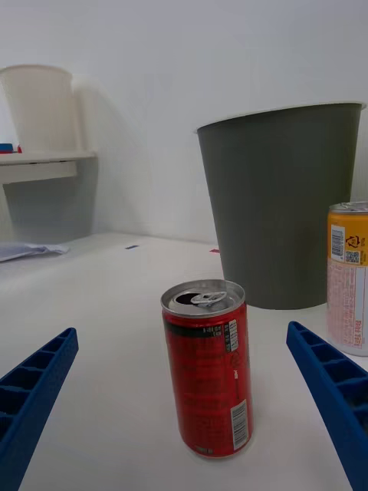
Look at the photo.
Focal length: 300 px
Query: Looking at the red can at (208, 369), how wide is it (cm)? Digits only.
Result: 4.8
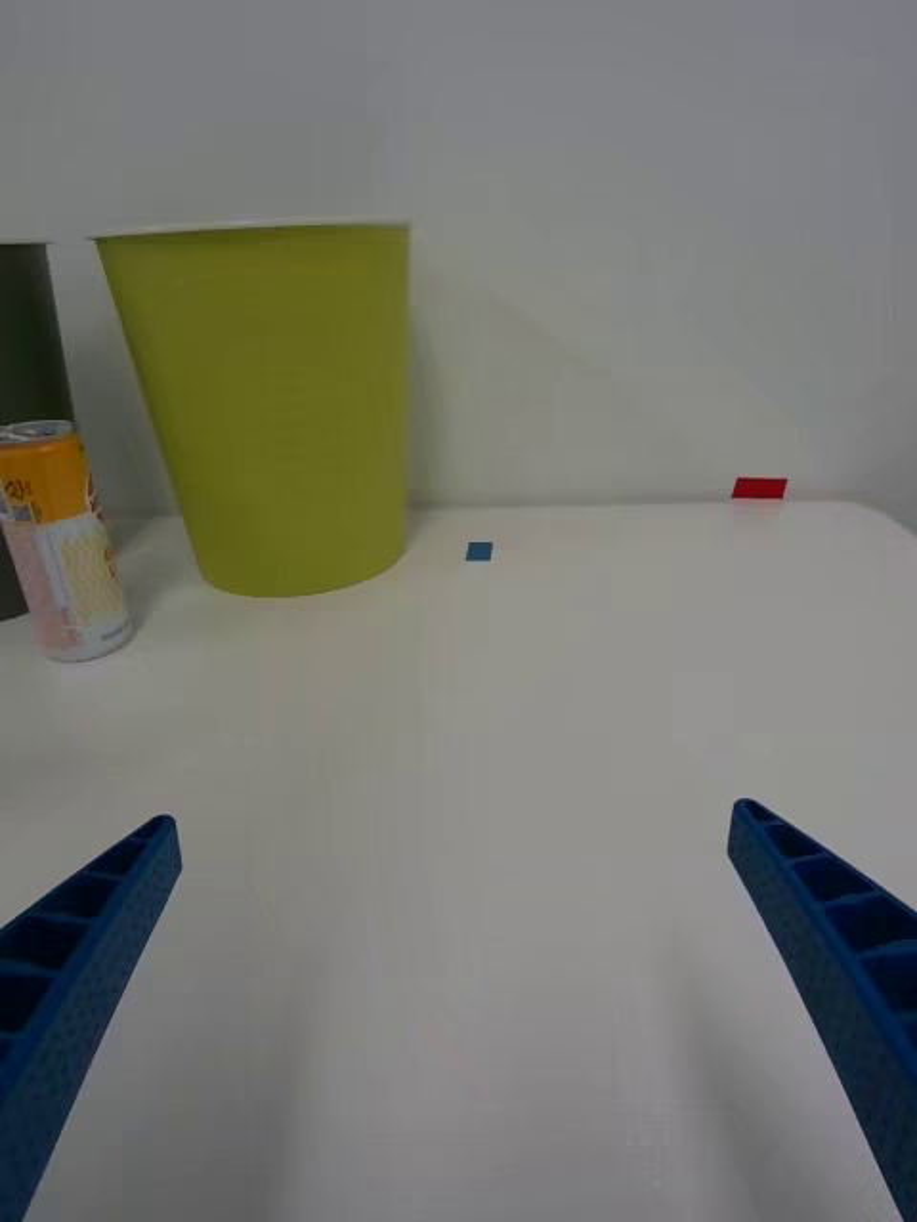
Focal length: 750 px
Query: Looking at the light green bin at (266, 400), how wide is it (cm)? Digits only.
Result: 16.7
